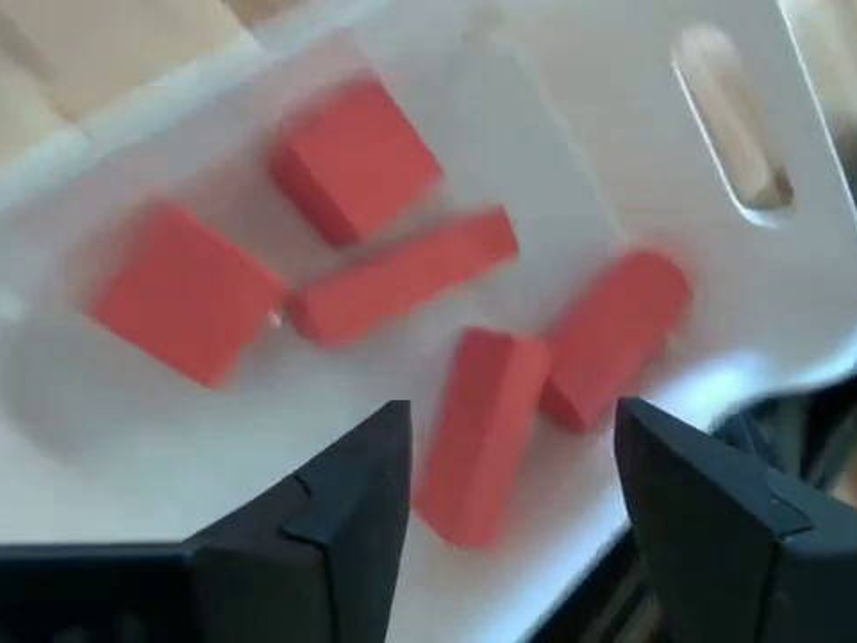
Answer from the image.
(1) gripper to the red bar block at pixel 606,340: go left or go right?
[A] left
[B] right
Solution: B
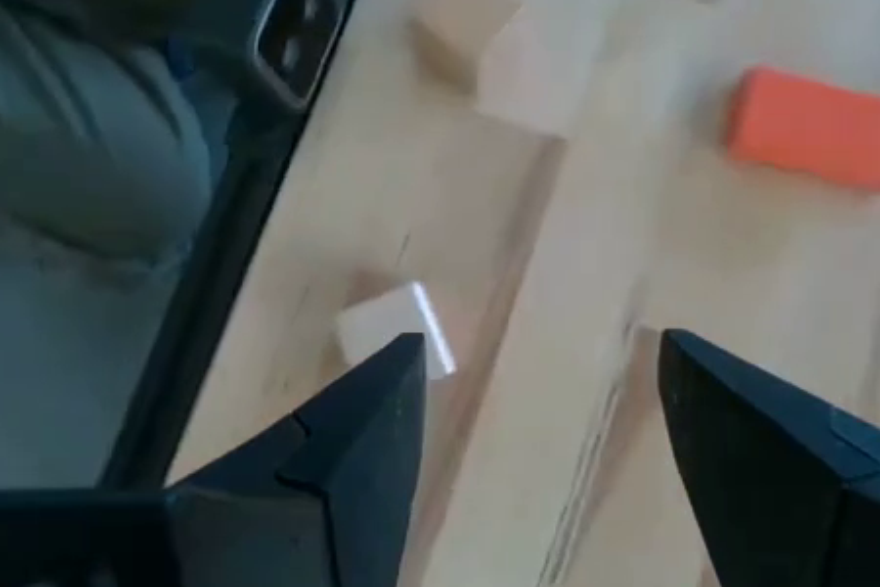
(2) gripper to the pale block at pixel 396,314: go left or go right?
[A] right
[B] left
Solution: B
